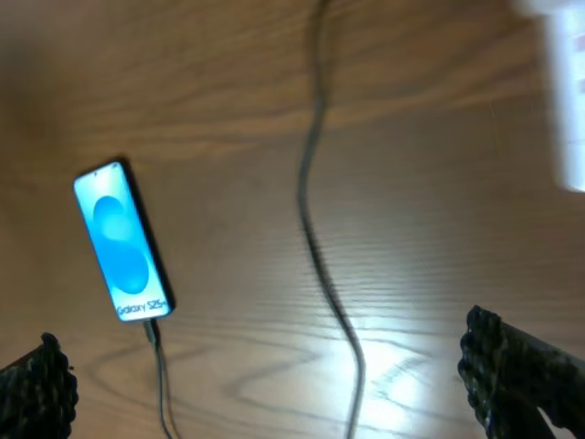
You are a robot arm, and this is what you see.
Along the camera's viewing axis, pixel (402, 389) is 31.9 centimetres out.
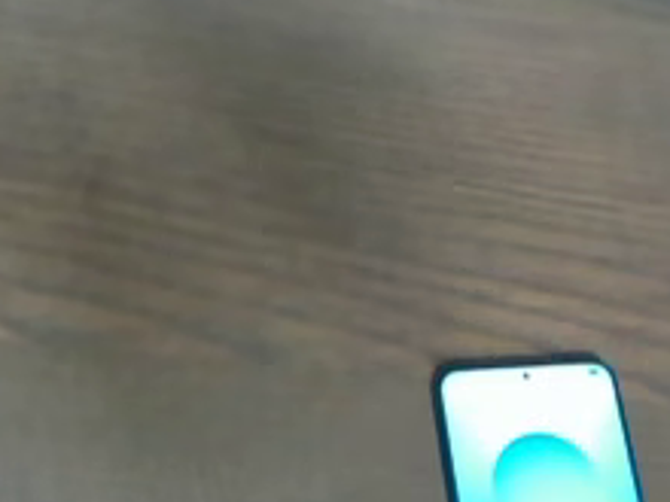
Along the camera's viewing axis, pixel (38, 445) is 37.1 centimetres out.
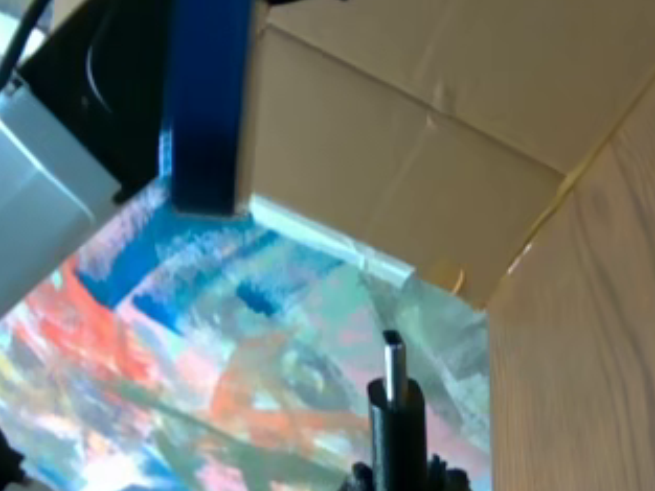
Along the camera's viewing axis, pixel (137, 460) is 121.9 centimetres out.
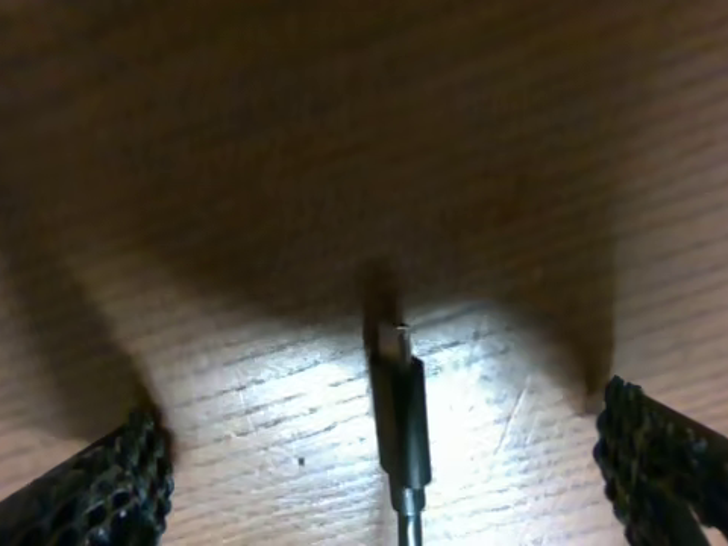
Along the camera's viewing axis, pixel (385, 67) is 7.3 centimetres out.
